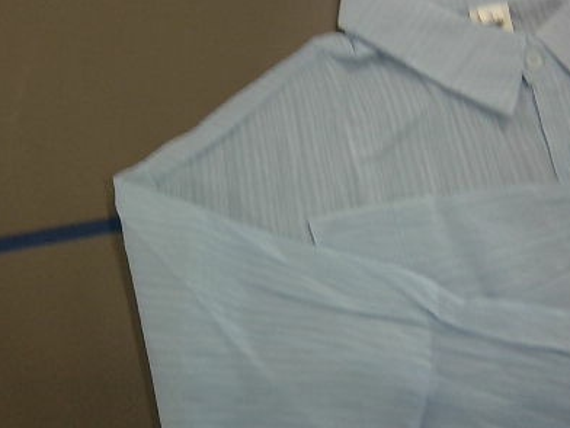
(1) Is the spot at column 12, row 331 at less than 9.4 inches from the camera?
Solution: No
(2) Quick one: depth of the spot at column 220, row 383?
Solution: Around 14.1 inches
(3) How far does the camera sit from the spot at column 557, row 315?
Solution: Around 14.9 inches
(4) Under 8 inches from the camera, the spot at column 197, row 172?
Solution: No
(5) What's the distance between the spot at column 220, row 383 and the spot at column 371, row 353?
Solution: Around 3.3 inches
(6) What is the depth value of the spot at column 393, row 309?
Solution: Around 14.7 inches
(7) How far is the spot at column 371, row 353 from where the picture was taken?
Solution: Around 14.4 inches
